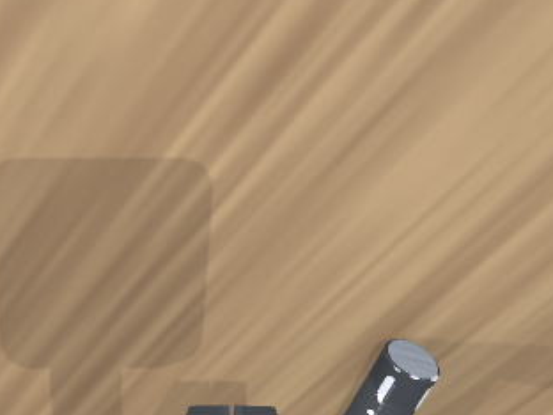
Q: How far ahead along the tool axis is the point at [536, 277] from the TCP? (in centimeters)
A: 3.0
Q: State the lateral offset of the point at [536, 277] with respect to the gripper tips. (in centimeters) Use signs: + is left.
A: -7.1
